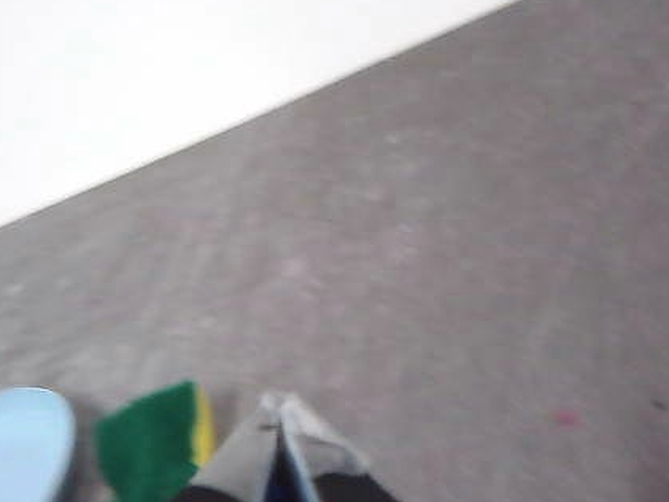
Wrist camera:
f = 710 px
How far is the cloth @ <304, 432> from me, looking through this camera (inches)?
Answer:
Approx. 4.5 in.
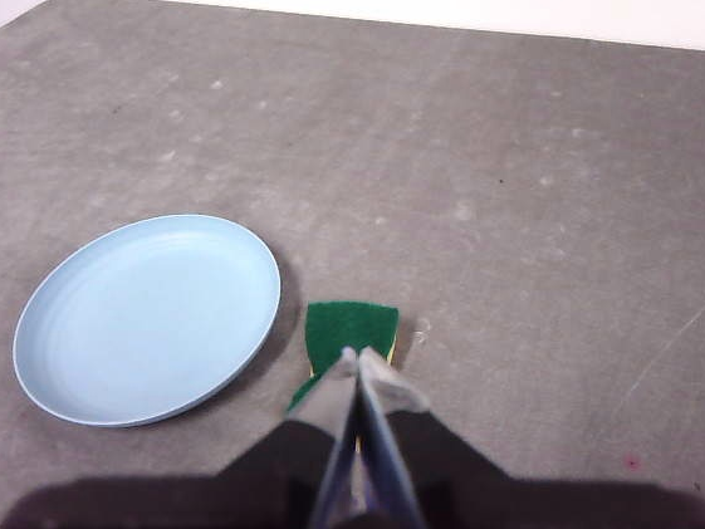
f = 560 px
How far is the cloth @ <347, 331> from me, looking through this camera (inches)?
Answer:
Approx. 15.4 in.
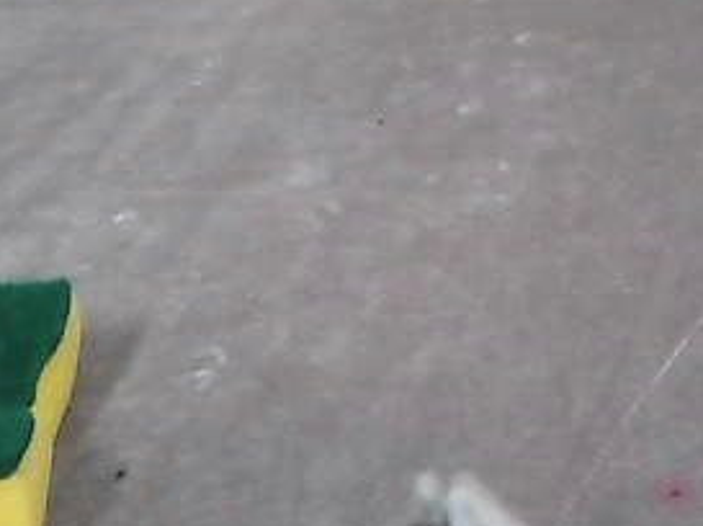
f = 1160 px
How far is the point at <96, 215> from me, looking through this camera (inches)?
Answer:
Approx. 19.4 in.
